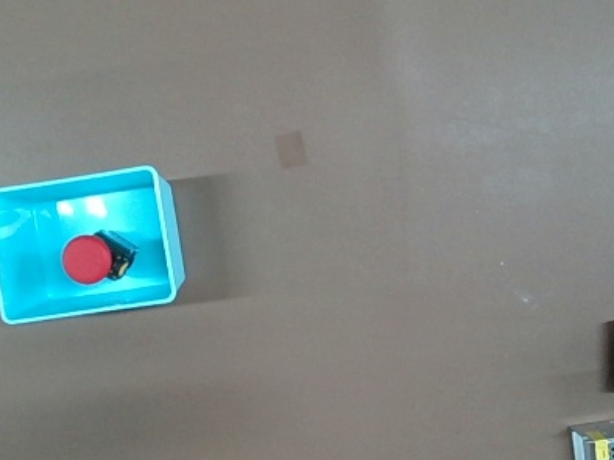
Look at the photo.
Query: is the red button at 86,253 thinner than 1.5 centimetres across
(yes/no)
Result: no
